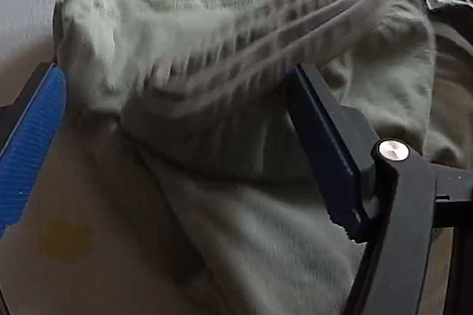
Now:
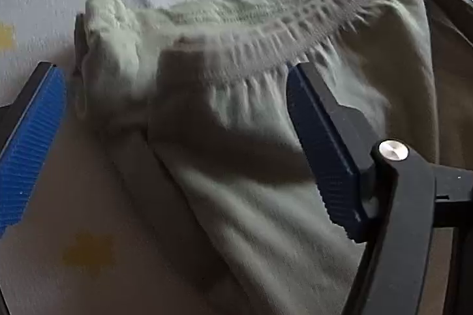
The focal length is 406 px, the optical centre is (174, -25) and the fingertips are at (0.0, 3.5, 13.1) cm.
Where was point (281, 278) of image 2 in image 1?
[260, 274]
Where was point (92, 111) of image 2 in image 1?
[69, 100]
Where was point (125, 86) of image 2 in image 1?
[100, 71]
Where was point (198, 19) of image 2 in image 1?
[180, 6]
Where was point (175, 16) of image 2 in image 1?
[156, 3]
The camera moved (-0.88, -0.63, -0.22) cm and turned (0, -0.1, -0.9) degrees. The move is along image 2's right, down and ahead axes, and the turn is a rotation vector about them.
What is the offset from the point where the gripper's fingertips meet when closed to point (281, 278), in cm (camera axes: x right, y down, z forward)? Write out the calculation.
Same point in image 1: (260, 274)
Lens distortion: too large to triangulate
Depth by eye ≈ 9.8 cm
Right of the camera ≈ 3.4 cm
Down from the camera ≈ 9.6 cm
Offset = (right, down, depth) − fingertips = (3.4, 9.6, 9.8) − (0.0, 3.5, 13.1) = (3.4, 6.1, -3.3) cm
Between the fingers? no
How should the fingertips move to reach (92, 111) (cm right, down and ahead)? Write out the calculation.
Same point in image 1: (69, 100)
Lens distortion: too large to triangulate
Depth by eye ≈ 14.0 cm
Right of the camera ≈ -3.0 cm
Down from the camera ≈ 5.0 cm
Offset = (right, down, depth) − fingertips = (-3.0, 5.0, 14.0) − (0.0, 3.5, 13.1) = (-3.0, 1.5, 0.9) cm
Between the fingers? maybe
